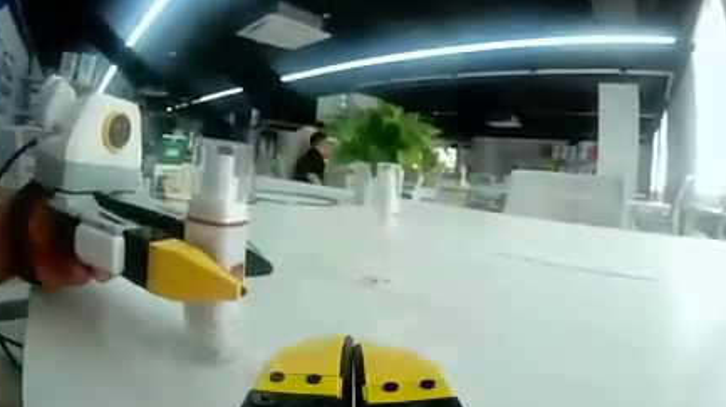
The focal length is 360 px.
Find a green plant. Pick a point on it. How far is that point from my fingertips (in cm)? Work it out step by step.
Where the fingertips would meet: at (394, 314), depth ≈ 12.8 cm
Green plant: at (374, 134), depth ≈ 97.6 cm
Forward = object depth - fingertip depth = 97.6 - 12.8 = 84.8 cm
Right of the fingertips ≈ 1.7 cm
Down from the fingertips ≈ -15.2 cm
Total distance = √(forward² + right² + down²) = √(84.8² + 1.7² + (-15.2)²) = 86.2 cm
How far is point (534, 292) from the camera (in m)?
0.34
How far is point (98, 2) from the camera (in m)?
3.19
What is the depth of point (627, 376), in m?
0.15
